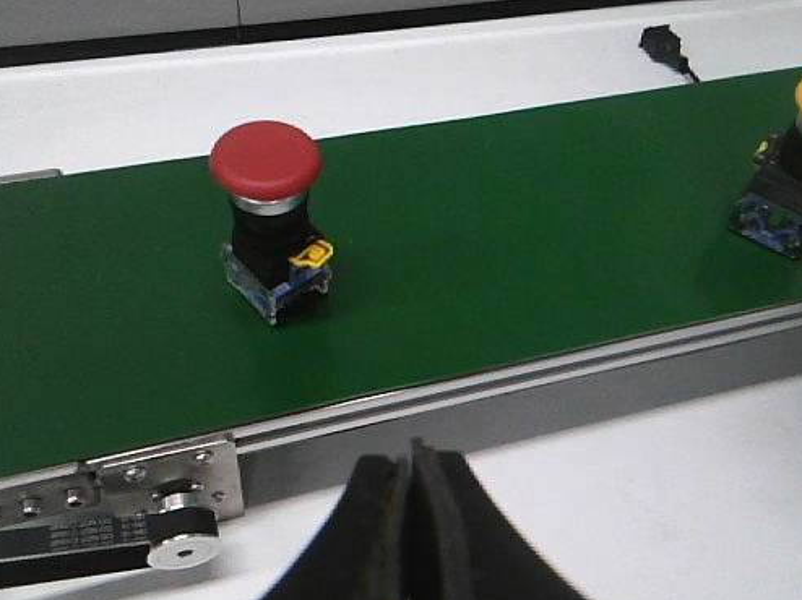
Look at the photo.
Q1. Give me the depth of the red button at (265, 161). Roughly is fine.
A1. The depth of the red button at (265, 161) is 269 mm.

Q2. The red button at (265, 161) — how wide is it in reality? Roughly is fine.
A2. The span of the red button at (265, 161) from edge to edge is 37 mm.

